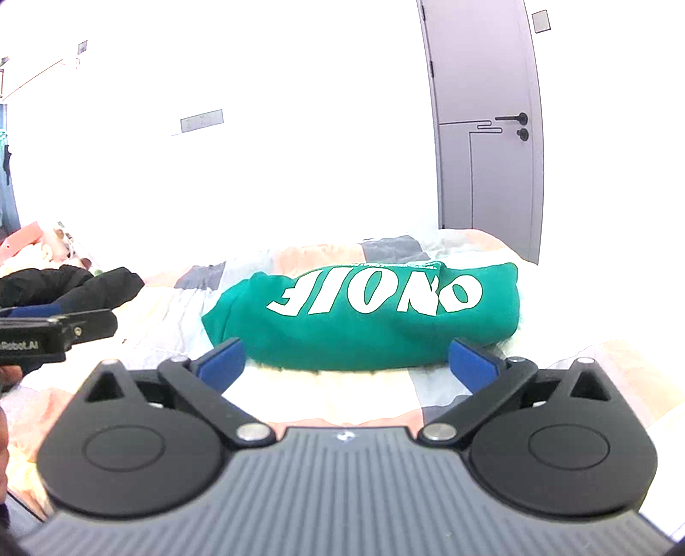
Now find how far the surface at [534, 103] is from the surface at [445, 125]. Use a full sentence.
The segment joining the surface at [445, 125] and the surface at [534, 103] has a length of 705mm.
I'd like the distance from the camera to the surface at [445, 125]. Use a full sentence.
The surface at [445, 125] has a depth from the camera of 1564mm.
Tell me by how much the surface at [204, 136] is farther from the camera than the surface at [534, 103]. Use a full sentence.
Measured from the camera, the surface at [204, 136] sits behind the surface at [534, 103] by 559mm.
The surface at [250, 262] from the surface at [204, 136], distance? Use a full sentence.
The 3D distance between the surface at [250, 262] and the surface at [204, 136] comes to 1205mm.
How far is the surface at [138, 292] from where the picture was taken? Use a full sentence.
As far as I can tell, the surface at [138, 292] is 699mm from the camera.
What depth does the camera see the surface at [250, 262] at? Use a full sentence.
The surface at [250, 262] is at a depth of 665mm.
